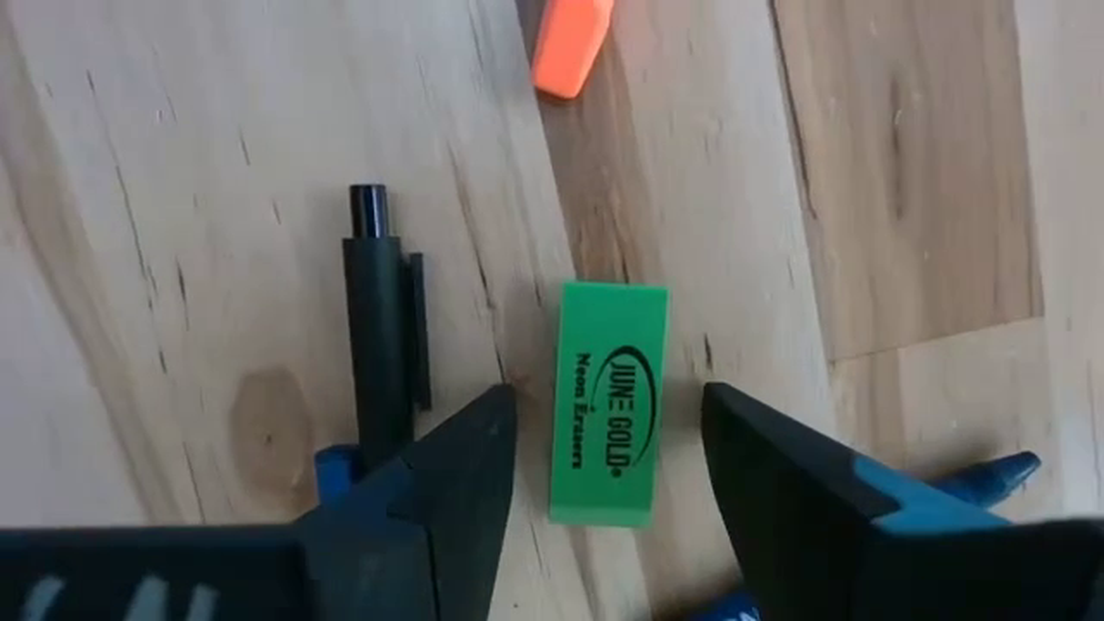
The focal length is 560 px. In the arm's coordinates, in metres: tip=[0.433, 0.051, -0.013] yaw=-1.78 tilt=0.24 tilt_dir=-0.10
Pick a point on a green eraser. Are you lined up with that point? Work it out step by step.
Green eraser: pixel (608, 414)
Where the gripper would land: (617, 406)
Offset right in the image ~ -0.003 m
Offset up in the image ~ 0.003 m
Image right, in the arm's axes = (cos(yaw), sin(yaw)) = (cos(-1.78), sin(-1.78)) = (-0.208, -0.978)
Image up, in the arm's axes = (-sin(yaw), cos(yaw)) = (0.978, -0.208)
Move = offset right * image right + offset up * image up = -0.003 * (-0.208, -0.978) + 0.003 * (0.978, -0.208) = (0.004, 0.002) m
Goal = tip + move = (0.433, 0.051) + (0.004, 0.002) = (0.437, 0.053) m
Distance to move = sqrt(0.004**2 + 0.002**2) = 0.004 m
Lined up (within 0.02 m)? 0.004 < 0.02, so yes
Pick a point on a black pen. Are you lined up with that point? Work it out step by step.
Black pen: pixel (382, 328)
Where the gripper would land: (617, 406)
Offset right in the image ~ -0.039 m
Offset up in the image ~ 0.017 m
Image right, in the arm's axes = (cos(yaw), sin(yaw)) = (cos(-1.78), sin(-1.78)) = (-0.208, -0.978)
Image up, in the arm's axes = (-sin(yaw), cos(yaw)) = (0.978, -0.208)
Move = offset right * image right + offset up * image up = -0.039 * (-0.208, -0.978) + 0.017 * (0.978, -0.208) = (0.025, 0.035) m
Goal = tip + move = (0.433, 0.051) + (0.025, 0.035) = (0.458, 0.086) m
Distance to move = sqrt(0.025**2 + 0.035**2) = 0.043 m
Lined up (within 0.02 m)? 0.043 >= 0.02, so no
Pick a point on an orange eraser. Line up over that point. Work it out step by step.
Orange eraser: pixel (573, 40)
Where the gripper would land: (617, 406)
Offset right in the image ~ -0.009 m
Offset up in the image ~ 0.062 m
Image right, in the arm's axes = (cos(yaw), sin(yaw)) = (cos(-1.78), sin(-1.78)) = (-0.208, -0.978)
Image up, in the arm's axes = (-sin(yaw), cos(yaw)) = (0.978, -0.208)
Move = offset right * image right + offset up * image up = -0.009 * (-0.208, -0.978) + 0.062 * (0.978, -0.208) = (0.063, -0.004) m
Goal = tip + move = (0.433, 0.051) + (0.063, -0.004) = (0.496, 0.047) m
Distance to move = sqrt(0.063**2 + (-0.004)**2) = 0.063 m
Lined up before the move (within 0.02 m)? 0.063 >= 0.02, so no
